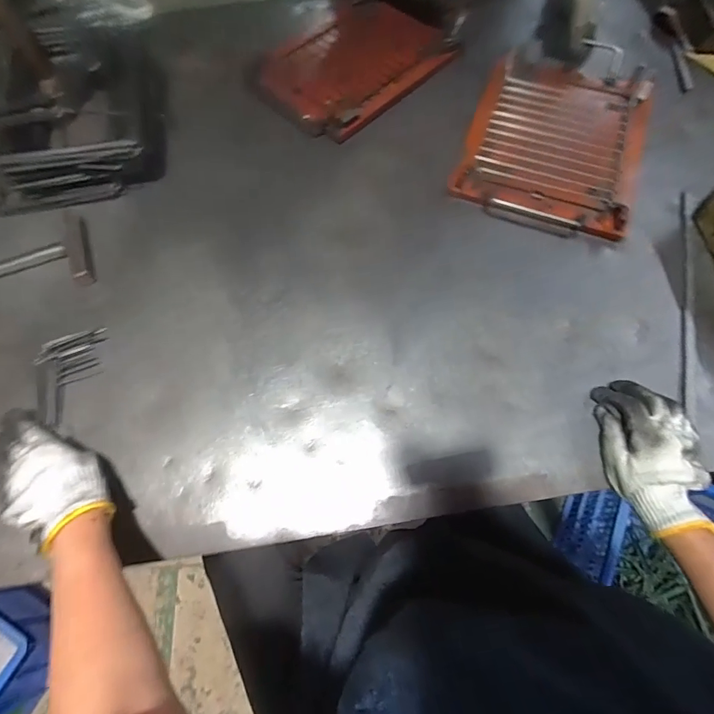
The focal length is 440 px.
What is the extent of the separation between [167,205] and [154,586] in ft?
3.039

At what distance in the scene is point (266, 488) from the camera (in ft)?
1.622

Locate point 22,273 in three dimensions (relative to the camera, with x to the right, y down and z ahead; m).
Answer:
(-0.445, -0.111, 0.583)

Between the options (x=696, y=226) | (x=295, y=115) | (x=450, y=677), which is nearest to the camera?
(x=450, y=677)

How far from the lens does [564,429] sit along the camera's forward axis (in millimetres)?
510

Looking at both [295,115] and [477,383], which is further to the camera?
[295,115]

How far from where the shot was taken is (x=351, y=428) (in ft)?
1.685

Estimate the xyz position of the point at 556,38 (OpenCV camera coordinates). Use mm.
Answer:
(304, -485, 668)

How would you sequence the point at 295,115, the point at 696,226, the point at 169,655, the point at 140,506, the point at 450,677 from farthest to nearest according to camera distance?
the point at 169,655 → the point at 295,115 → the point at 696,226 → the point at 140,506 → the point at 450,677

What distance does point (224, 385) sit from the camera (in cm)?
53.0

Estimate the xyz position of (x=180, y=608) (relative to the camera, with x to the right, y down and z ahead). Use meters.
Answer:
(-0.431, 0.615, 1.071)

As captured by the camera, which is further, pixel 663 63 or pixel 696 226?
pixel 663 63

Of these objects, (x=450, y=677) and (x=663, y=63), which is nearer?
(x=450, y=677)

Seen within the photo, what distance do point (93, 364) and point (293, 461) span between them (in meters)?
0.280

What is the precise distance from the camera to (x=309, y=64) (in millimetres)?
727

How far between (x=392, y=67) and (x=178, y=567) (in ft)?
3.871

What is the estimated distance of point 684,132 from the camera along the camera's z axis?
705mm

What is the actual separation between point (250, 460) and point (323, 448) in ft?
0.278

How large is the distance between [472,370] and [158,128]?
0.607m

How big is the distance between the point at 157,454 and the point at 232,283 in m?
0.233

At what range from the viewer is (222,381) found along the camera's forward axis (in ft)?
1.744

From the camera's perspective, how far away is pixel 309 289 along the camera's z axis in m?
0.584

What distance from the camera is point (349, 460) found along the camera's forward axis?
19.82 inches
